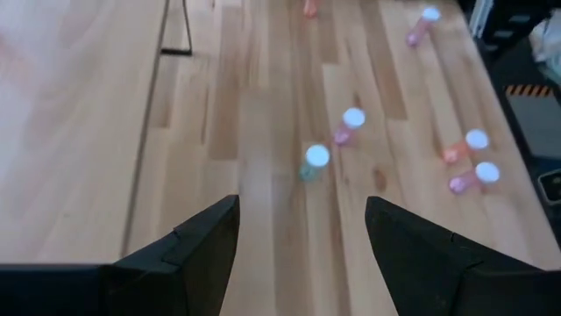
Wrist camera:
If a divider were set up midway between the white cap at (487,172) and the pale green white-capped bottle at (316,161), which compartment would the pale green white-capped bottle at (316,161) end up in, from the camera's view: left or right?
Left
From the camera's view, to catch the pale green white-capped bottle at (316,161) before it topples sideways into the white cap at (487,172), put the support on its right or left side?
Right
